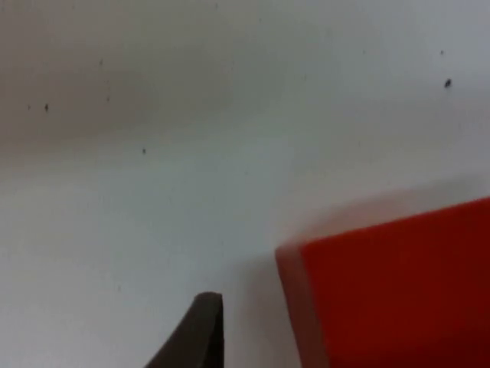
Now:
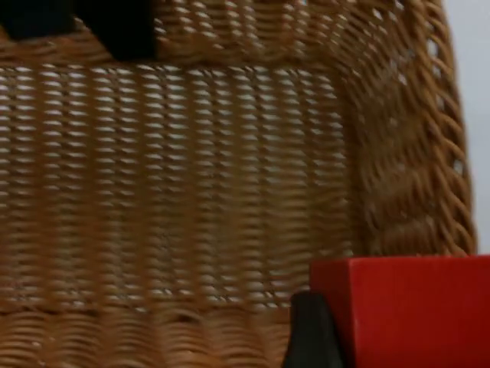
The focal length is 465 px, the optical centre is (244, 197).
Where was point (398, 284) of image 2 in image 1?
moved
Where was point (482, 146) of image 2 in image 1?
out of view
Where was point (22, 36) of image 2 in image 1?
moved
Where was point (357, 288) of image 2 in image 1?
moved
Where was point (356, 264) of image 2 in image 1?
moved
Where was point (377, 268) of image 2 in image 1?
moved
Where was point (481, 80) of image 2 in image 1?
out of view
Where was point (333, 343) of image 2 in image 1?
on the gripper
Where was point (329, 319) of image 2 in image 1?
on the gripper
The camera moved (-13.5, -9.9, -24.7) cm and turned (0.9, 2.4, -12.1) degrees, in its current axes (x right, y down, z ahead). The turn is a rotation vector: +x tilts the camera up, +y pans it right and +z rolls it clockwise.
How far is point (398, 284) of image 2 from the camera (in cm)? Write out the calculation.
Same point in image 1: it moved, so can't triangulate
Depth ≈ 9.8 cm
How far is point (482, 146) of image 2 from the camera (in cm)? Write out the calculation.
Same point in image 1: out of view, so can't triangulate
Depth ≈ 31.9 cm
